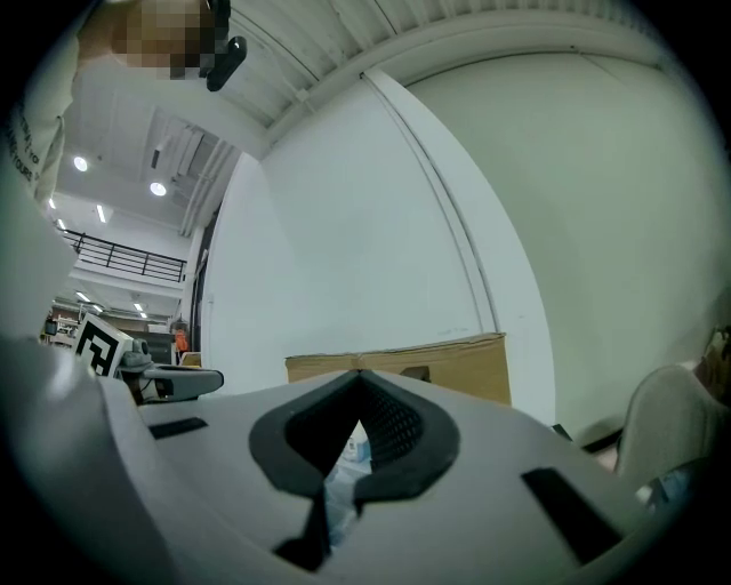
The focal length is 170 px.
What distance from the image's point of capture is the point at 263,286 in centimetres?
74.4

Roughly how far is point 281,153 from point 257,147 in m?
0.472

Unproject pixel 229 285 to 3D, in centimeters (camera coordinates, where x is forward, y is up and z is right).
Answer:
(104.2, 3.5, -97.1)

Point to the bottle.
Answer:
[356, 442]

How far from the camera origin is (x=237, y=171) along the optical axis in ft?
6.337

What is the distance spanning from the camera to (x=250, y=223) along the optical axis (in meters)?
1.015

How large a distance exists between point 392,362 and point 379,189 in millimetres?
485

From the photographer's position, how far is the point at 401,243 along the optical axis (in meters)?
0.418

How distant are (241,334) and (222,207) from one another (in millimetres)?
2185

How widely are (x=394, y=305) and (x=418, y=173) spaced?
38.1 centimetres

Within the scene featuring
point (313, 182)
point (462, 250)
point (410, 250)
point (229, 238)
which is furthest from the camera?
point (229, 238)

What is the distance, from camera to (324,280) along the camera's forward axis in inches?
21.00

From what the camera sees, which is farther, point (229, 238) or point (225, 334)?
point (229, 238)

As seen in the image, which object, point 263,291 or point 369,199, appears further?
point 263,291

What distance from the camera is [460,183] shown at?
1.081ft

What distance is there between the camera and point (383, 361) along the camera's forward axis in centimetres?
35.3

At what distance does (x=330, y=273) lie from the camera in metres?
0.525

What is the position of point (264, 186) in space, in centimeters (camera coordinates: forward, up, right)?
(102.7, 74.1, -72.5)
